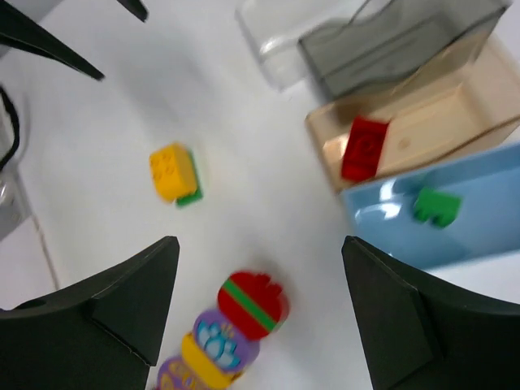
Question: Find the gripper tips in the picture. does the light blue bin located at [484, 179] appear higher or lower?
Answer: higher

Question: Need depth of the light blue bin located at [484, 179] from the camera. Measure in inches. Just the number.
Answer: 11.2

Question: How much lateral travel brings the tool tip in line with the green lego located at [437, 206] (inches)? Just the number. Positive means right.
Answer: 5.7

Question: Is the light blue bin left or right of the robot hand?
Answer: right

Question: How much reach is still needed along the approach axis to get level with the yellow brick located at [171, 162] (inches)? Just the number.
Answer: 6.8

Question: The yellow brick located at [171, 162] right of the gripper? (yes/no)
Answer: no

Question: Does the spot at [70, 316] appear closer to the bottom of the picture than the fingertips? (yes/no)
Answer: yes

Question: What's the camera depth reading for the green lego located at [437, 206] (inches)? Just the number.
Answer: 10.2

